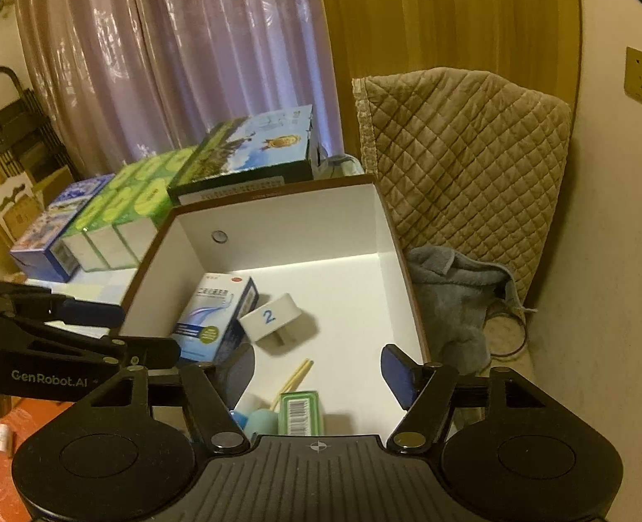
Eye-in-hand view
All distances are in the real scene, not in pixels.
Please estimate how far point (x=576, y=252) lies from point (x=430, y=173).
Answer:
~38.7 centimeters
Can you tell how far point (x=159, y=242) is from the camera?
Answer:
~31.1 centimeters
Guess how far point (x=301, y=474) is from the lens.
Answer:
~4.6 centimeters
am i right that point (x=378, y=212) is further from camera than point (x=430, y=173)
Answer:
No
What's the range from the camera to point (x=271, y=183)?
Answer:
~38.2 centimeters
Tell me the distance from the viewpoint to point (x=565, y=390).
Answer:
~51.3 centimeters
what is distance of point (x=576, y=252) to the camera
Answer:
~51.0 centimeters
